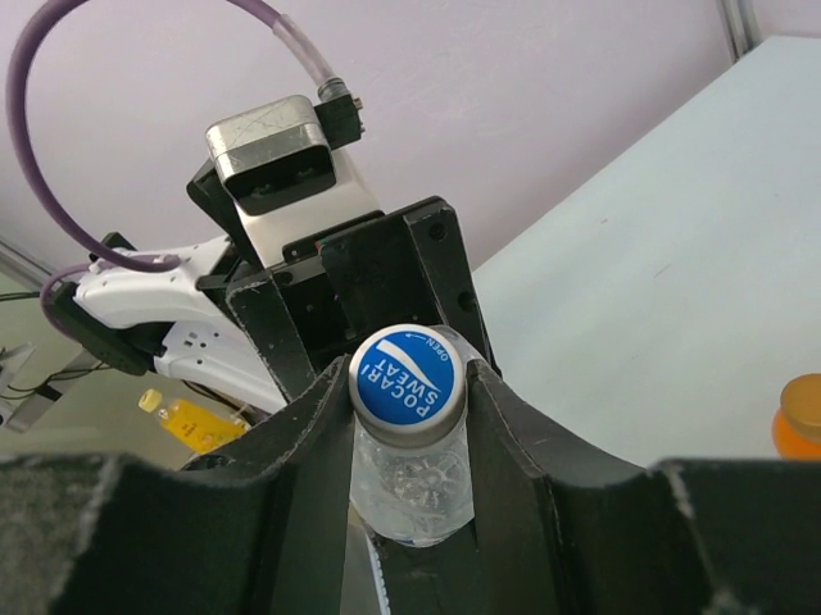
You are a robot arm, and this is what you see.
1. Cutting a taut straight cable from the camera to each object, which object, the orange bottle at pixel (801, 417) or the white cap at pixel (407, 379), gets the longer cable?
The orange bottle
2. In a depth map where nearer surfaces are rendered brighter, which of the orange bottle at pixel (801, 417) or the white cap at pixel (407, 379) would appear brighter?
The white cap
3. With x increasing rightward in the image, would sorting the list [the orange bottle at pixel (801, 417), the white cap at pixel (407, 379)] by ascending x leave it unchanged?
No
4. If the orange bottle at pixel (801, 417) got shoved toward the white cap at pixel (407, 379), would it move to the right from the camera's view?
No
